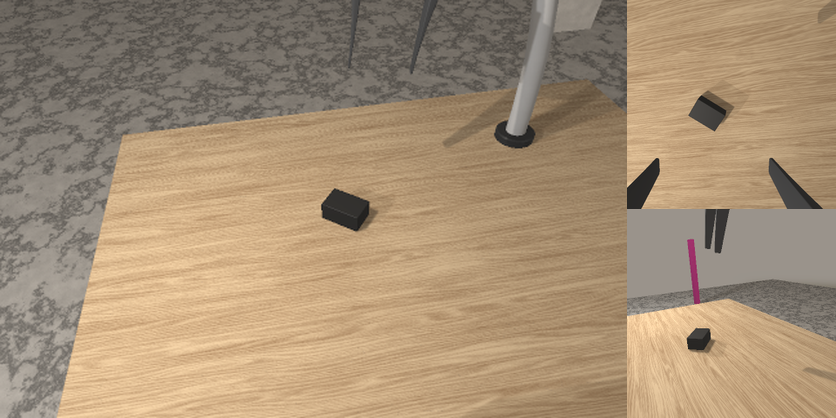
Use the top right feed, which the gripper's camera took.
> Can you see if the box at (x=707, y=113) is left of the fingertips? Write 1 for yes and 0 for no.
1
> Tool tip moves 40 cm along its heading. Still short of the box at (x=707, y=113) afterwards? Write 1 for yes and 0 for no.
0
